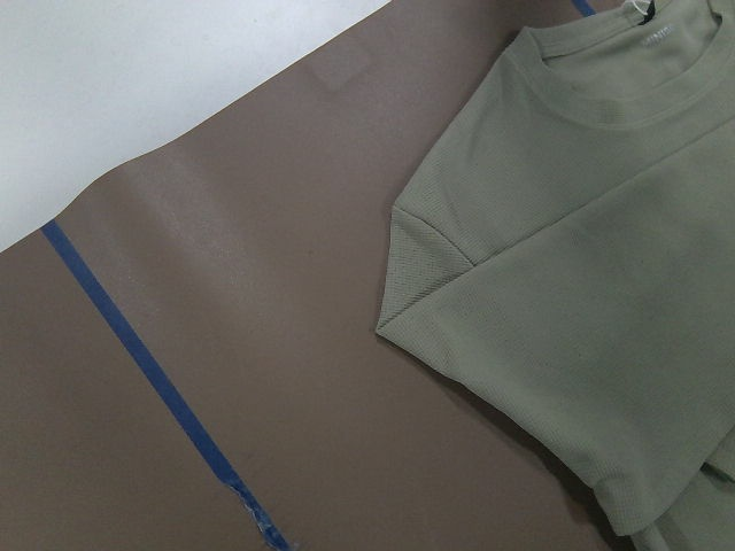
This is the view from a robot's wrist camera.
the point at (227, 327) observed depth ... 33.3 centimeters
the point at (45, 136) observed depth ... 46.0 centimeters
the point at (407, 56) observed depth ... 38.3 centimeters
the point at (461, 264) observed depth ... 35.2 centimeters
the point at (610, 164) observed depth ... 37.6 centimeters
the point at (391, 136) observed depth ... 36.9 centimeters
